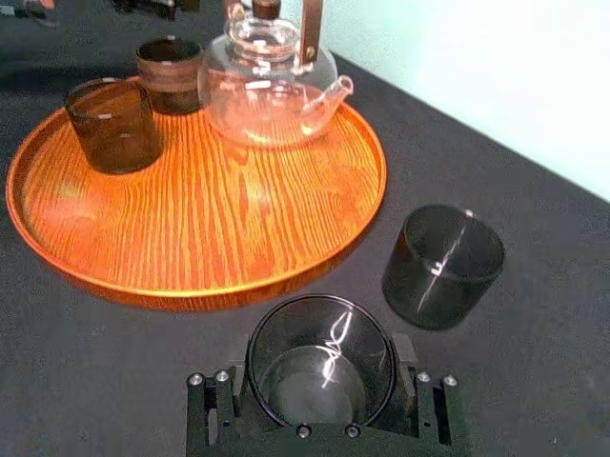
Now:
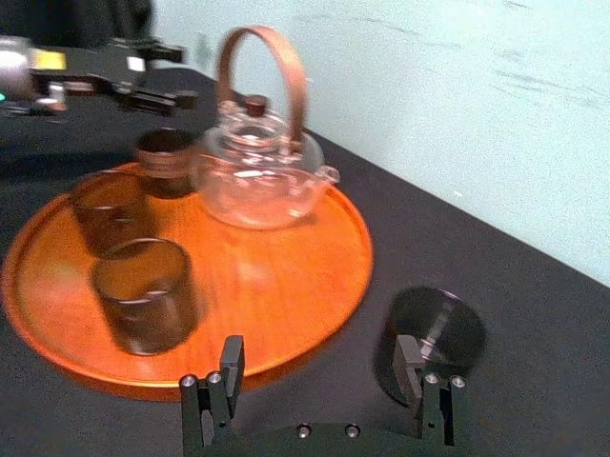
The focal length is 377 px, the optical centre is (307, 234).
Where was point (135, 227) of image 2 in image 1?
[140, 142]
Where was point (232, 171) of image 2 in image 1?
[240, 83]
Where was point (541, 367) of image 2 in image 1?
[557, 293]
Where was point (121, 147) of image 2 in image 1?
[123, 61]
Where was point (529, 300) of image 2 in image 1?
[550, 228]
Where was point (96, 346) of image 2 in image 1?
[102, 257]
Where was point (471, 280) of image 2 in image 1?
[490, 206]
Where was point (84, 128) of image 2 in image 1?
[83, 40]
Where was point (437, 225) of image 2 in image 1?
[458, 149]
